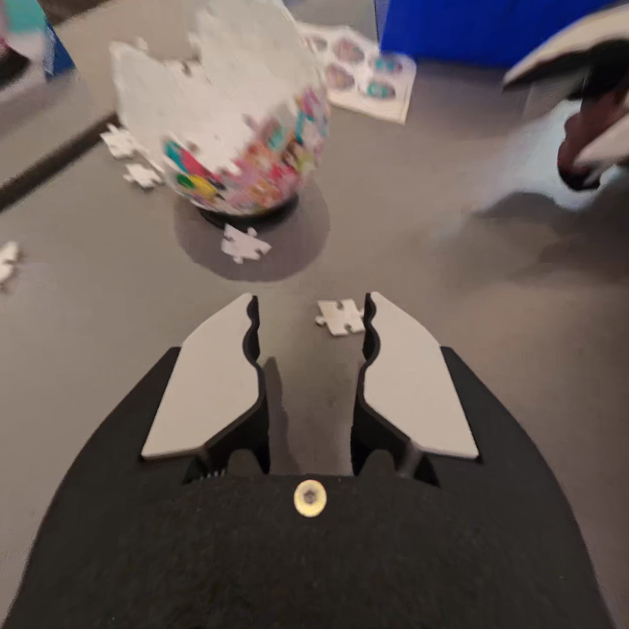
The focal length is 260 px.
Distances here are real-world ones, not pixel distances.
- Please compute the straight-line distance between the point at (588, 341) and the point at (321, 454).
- approximately 22.9 centimetres
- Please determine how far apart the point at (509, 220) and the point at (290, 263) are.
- approximately 21.6 centimetres
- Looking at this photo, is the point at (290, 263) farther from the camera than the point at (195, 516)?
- yes
